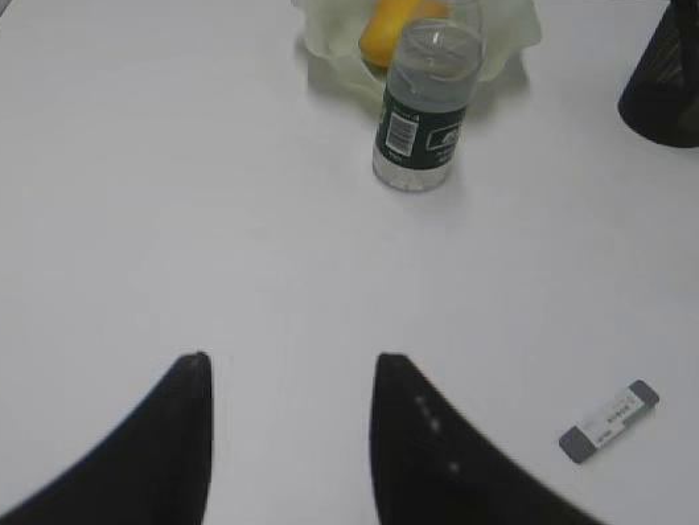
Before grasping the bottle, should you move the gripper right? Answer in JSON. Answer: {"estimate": true}
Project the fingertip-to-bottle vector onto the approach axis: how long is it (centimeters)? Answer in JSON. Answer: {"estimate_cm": 32.0}
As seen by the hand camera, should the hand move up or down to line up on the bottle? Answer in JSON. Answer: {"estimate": "up"}
